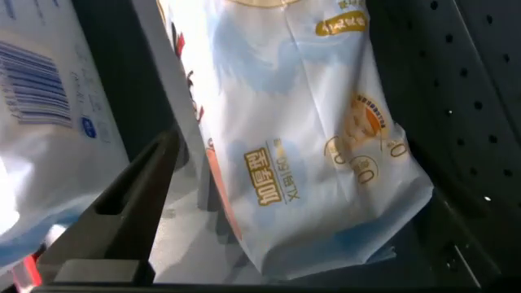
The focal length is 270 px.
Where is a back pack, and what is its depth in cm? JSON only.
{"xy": [309, 139], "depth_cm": 8.4}
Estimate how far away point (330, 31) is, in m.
0.09
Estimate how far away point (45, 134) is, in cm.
8.7
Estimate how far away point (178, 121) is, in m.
0.18
